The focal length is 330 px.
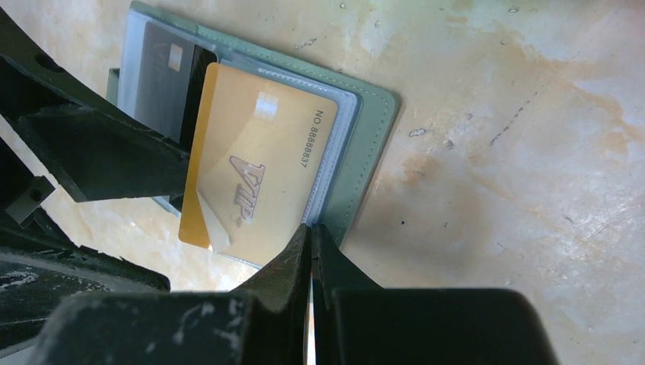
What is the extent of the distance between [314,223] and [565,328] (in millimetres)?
99

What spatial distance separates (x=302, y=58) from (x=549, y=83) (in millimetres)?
93

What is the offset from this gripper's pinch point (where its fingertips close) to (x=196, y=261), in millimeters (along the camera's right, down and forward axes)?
(-73, 26, 52)

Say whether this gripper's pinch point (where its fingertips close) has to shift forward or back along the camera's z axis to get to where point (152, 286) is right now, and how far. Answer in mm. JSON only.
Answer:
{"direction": "back", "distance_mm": 49}

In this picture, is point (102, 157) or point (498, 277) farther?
point (102, 157)

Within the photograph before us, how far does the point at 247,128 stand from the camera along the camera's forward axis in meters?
0.138

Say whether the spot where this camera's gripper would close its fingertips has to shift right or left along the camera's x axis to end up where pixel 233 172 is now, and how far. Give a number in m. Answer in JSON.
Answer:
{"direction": "left", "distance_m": 0.035}

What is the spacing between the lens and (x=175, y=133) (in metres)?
0.165

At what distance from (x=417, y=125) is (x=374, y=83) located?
2.4 centimetres

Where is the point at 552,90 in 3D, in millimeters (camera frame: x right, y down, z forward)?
(73, -30, 103)

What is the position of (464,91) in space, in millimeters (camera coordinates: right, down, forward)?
(50, -33, 116)

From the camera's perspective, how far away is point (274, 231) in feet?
0.495

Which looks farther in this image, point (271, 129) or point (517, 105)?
point (271, 129)

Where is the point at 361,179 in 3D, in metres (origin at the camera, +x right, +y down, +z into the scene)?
(0.016, -0.002, 0.137)

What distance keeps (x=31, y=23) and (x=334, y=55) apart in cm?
26.2

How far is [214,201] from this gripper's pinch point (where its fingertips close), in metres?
0.048

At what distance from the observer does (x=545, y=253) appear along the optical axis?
0.366ft

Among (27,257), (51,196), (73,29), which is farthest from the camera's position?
(51,196)

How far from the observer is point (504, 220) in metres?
0.116

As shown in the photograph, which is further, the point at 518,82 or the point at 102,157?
the point at 102,157

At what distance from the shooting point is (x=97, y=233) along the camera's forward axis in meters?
0.254

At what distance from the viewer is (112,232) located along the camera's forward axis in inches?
9.57

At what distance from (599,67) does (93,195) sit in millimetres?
208

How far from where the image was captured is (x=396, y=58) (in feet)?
0.410

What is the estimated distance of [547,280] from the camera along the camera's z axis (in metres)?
0.113

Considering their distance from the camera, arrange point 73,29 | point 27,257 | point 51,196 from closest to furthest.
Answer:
1. point 27,257
2. point 73,29
3. point 51,196

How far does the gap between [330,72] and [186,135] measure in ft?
0.256
